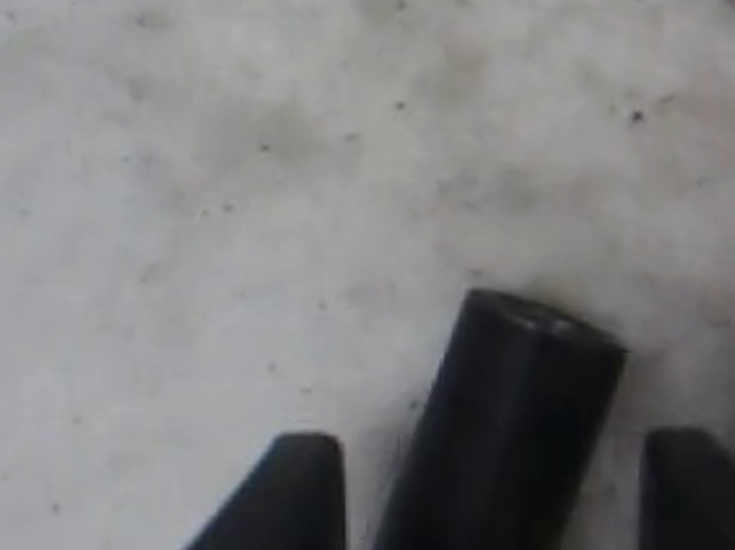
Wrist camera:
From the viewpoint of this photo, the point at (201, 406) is 144 mm away.
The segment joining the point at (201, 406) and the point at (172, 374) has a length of 5 mm.
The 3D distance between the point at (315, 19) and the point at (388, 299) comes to 32 mm.
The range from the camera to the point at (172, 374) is 144 mm.
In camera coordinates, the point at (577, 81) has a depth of 135 mm.
